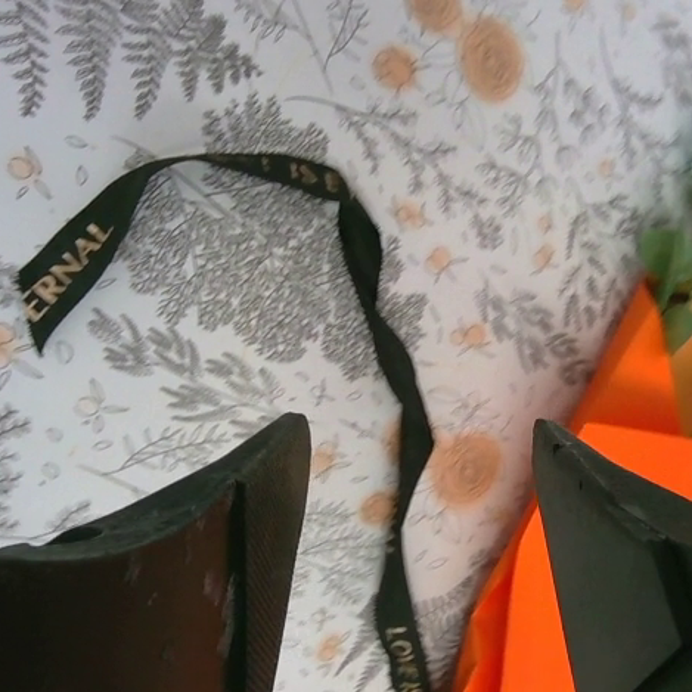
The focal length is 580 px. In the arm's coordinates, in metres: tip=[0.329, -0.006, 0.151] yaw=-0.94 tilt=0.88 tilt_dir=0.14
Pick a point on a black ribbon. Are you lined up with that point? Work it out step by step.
Black ribbon: at (68, 266)
Going straight down, the gripper lands at: (273, 363)
Offset right in the picture ≈ -0.081 m
Offset up in the picture ≈ 0.043 m
Picture right, in the arm's axes = (cos(yaw), sin(yaw)) = (cos(-0.94), sin(-0.94)) = (0.590, -0.808)
Picture up, in the arm's axes = (-sin(yaw), cos(yaw)) = (0.808, 0.590)
Move = offset right * picture right + offset up * picture up = -0.081 * (0.590, -0.808) + 0.043 * (0.808, 0.590) = (-0.013, 0.091) m
Goal = tip + move = (0.329, -0.006) + (-0.013, 0.091) = (0.316, 0.085) m
Distance to move = sqrt((-0.013)^2 + 0.091^2) = 0.092 m
Lined up (within 0.02 m)? 0.092 >= 0.02, so no
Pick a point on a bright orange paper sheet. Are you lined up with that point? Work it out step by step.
Bright orange paper sheet: at (514, 657)
Going straight down, the gripper lands at: (273, 363)
Offset right in the picture ≈ 0.116 m
Offset up in the picture ≈ -0.165 m
Picture right, in the arm's axes = (cos(yaw), sin(yaw)) = (cos(-0.94), sin(-0.94)) = (0.590, -0.808)
Picture up, in the arm's axes = (-sin(yaw), cos(yaw)) = (0.808, 0.590)
Move = offset right * picture right + offset up * picture up = 0.116 * (0.590, -0.808) + (-0.165) * (0.808, 0.590) = (-0.065, -0.191) m
Goal = tip + move = (0.329, -0.006) + (-0.065, -0.191) = (0.264, -0.197) m
Distance to move = sqrt((-0.065)^2 + (-0.191)^2) = 0.202 m
Lined up (within 0.02 m)? 0.202 >= 0.02, so no
